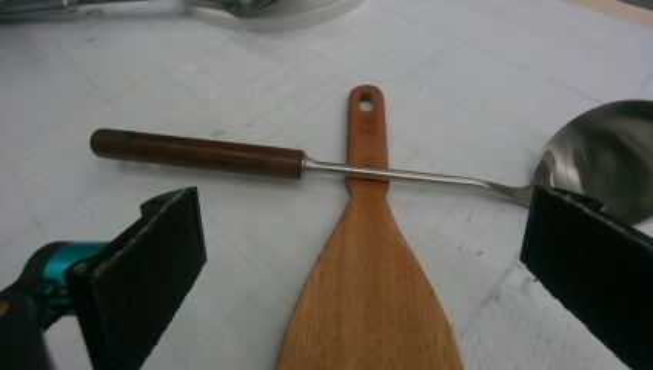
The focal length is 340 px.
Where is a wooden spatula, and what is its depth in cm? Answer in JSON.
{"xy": [368, 321], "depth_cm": 14.5}
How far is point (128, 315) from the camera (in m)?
0.06
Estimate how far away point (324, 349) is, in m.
0.14
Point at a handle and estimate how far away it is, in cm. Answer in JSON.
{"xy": [137, 147], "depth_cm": 19.2}
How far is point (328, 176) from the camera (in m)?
0.20
